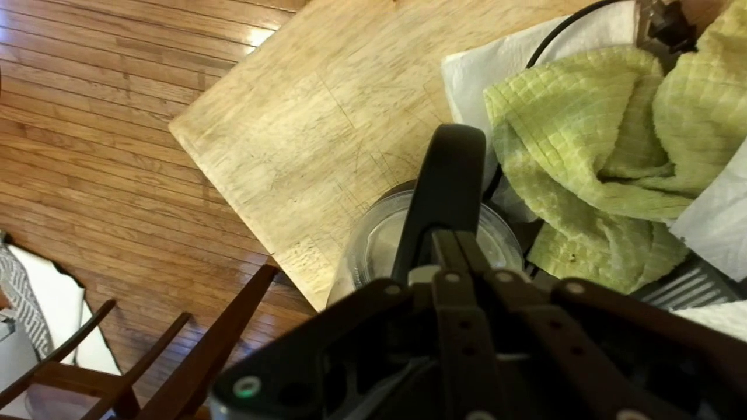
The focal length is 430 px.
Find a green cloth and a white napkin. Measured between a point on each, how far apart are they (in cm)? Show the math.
Green cloth: at (618, 137), depth ≈ 31.0 cm
White napkin: at (709, 226), depth ≈ 26.0 cm
Difference across the image ≈ 6.8 cm
Depth difference = 31.0 - 26.0 = 5.0 cm
Distance = √(difference across the image² + depth difference²) = √(6.8² + 5.0²) = 8.4 cm
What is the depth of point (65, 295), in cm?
198.7
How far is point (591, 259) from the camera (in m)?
0.35
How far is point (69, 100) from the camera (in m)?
1.55
